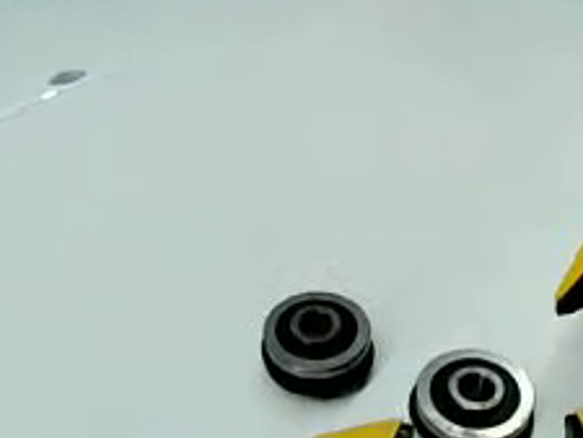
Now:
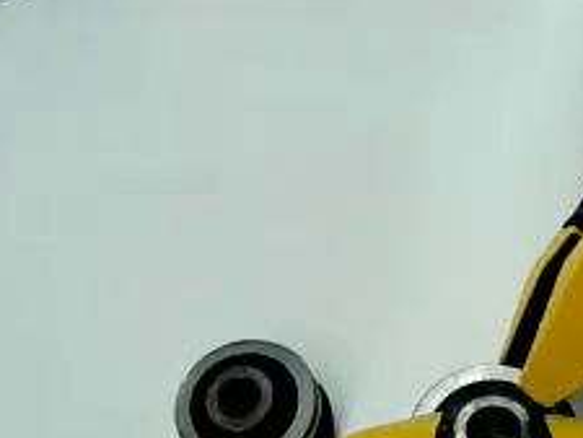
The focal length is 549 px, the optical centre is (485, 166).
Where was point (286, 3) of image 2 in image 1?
[413, 65]
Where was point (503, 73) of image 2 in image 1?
[574, 167]
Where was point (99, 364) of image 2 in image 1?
[204, 284]
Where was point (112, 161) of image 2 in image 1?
[246, 148]
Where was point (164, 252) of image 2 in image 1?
[277, 224]
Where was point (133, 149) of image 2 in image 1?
[265, 144]
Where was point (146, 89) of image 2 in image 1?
[283, 101]
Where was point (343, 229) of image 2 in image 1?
[418, 246]
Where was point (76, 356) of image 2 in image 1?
[186, 274]
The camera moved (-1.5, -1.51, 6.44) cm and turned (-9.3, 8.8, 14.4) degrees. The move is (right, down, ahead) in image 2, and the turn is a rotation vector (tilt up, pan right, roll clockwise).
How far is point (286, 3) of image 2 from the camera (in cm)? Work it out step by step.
In image 1: (413, 65)
Lens distortion: too large to triangulate
Depth by eye ≈ 38.9 cm
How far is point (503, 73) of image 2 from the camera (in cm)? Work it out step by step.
In image 1: (574, 167)
Lens distortion: small
Corrected for the turn = (574, 167) rotated by (9.3, -8.8, -14.4) degrees = (477, 67)
Shift in x = 477 − 503 = -26 px
Pixels from centre = 477 − 485 = -8 px
Depth = (focal length × move right − pixels from centre × move ahead) / shift = (549 × (-1.5) − (-8) × 6.44) / (-26) = (-823.5 − (-51.52)) / (-26) = -771.98 / (-26) = 29.7 cm
